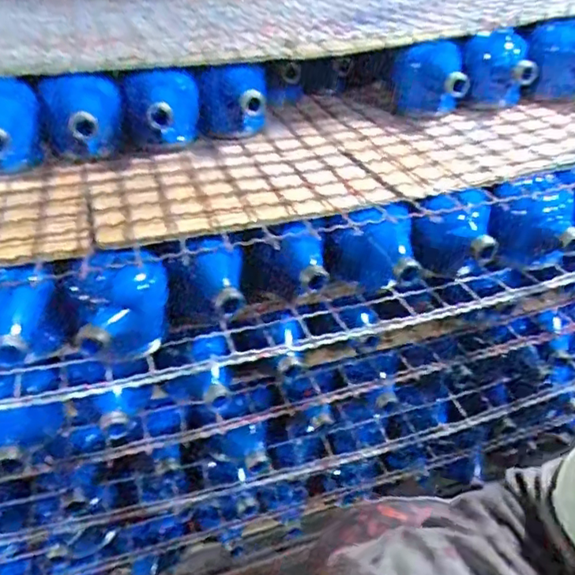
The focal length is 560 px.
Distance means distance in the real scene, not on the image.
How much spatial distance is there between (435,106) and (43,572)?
0.69 metres

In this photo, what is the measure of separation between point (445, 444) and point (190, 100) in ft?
1.78

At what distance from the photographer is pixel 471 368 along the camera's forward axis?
66.6 centimetres

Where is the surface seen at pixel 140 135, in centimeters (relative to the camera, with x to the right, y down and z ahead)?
(-15.5, -16.1, 59.5)

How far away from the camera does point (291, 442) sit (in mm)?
670

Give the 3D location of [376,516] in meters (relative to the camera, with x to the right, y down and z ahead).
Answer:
(0.062, 0.160, 0.392)

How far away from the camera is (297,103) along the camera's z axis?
0.70m

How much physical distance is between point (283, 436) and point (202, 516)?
144mm

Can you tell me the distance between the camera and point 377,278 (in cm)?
56.2

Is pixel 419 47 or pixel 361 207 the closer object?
pixel 361 207

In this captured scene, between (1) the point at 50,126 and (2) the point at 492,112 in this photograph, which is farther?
(2) the point at 492,112

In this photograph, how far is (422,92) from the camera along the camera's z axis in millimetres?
661

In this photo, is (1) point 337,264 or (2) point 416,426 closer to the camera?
(1) point 337,264

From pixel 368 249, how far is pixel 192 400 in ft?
0.77

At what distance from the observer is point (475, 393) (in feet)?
2.38

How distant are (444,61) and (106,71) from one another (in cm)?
38.2

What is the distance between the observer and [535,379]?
71.6cm

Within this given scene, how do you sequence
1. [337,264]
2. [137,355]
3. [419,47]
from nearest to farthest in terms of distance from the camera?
1. [137,355]
2. [337,264]
3. [419,47]

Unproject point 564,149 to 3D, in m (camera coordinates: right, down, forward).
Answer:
(0.310, -0.154, 0.627)

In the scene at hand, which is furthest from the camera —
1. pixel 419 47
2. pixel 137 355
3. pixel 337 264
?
pixel 419 47

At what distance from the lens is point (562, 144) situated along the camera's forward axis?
2.072 ft

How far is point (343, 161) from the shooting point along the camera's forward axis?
60.6 cm

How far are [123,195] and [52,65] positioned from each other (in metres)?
0.14
